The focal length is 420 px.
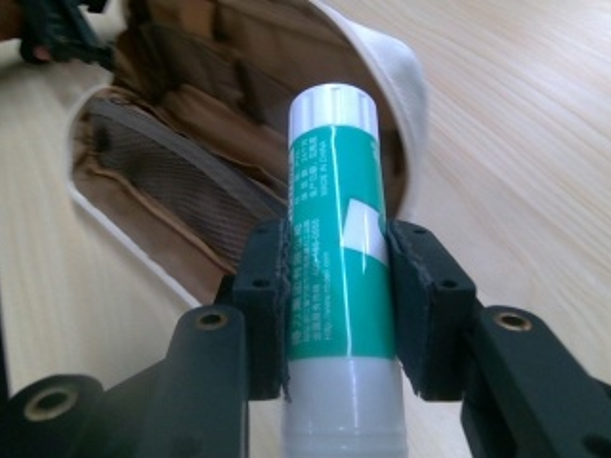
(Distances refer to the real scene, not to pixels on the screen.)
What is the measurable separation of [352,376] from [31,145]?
13.48 inches

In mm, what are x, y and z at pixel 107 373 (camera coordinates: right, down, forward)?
(-102, 74, 212)

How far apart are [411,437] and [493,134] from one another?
200 mm

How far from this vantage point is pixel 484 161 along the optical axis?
26.7cm

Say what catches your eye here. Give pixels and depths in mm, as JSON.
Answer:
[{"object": "tube", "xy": [337, 237], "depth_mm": 92}]

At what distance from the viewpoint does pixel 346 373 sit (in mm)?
79

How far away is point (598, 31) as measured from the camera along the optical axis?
0.330 meters

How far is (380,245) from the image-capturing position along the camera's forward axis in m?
0.095

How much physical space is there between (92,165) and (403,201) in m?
0.208

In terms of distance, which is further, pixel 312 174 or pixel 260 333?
pixel 312 174

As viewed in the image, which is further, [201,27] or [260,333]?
[201,27]

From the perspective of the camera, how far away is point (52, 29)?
297 mm

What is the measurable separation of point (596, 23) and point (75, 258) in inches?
16.93

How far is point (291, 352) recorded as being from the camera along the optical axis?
0.277 ft

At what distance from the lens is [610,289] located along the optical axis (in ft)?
0.690

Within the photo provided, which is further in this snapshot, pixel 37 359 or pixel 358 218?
pixel 37 359

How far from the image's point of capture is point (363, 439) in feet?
0.243

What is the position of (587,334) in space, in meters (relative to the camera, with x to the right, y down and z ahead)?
(0.135, 0.051, 0.200)
